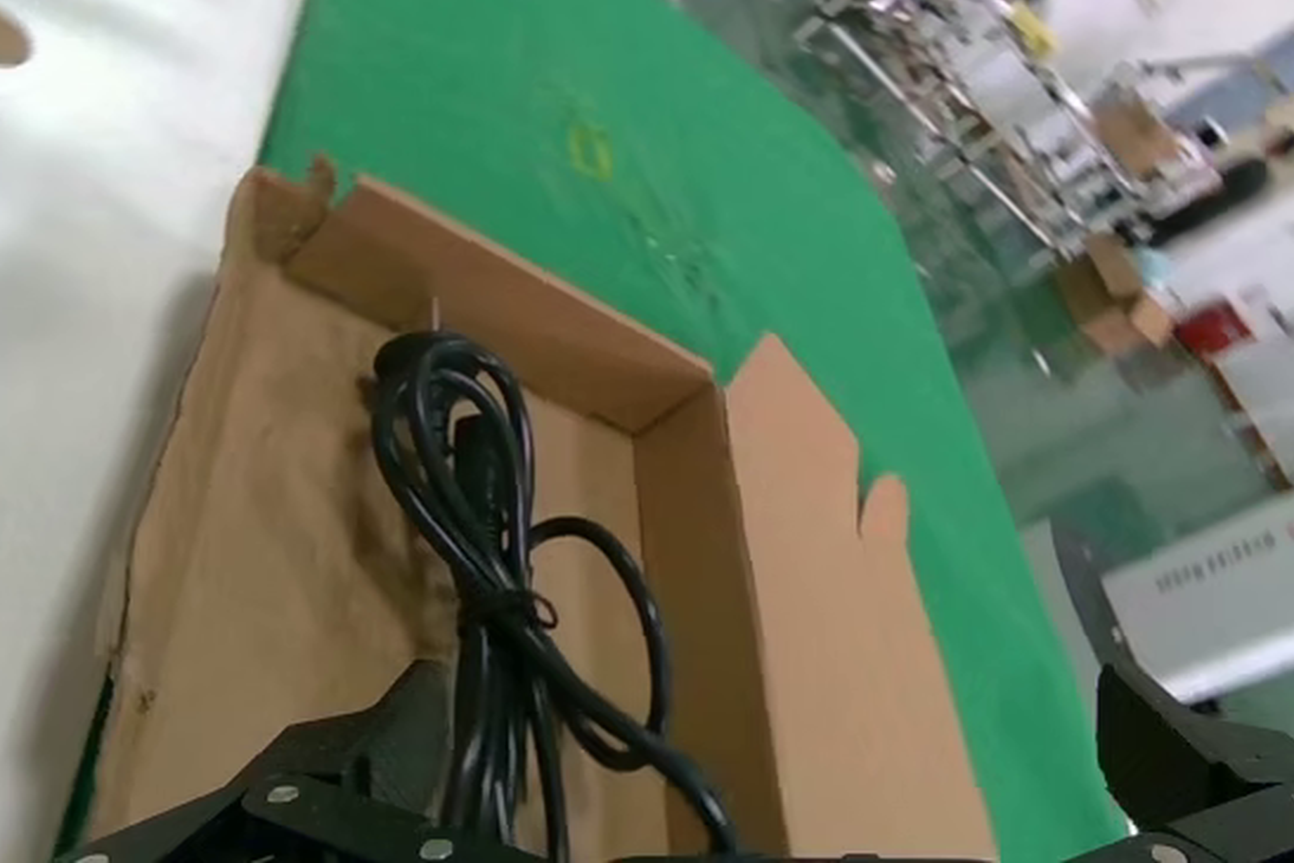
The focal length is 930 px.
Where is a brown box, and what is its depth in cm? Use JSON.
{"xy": [1101, 284], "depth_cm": 520.9}
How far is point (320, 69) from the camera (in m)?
0.410
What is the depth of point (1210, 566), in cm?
212.5
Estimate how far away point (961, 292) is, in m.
3.915
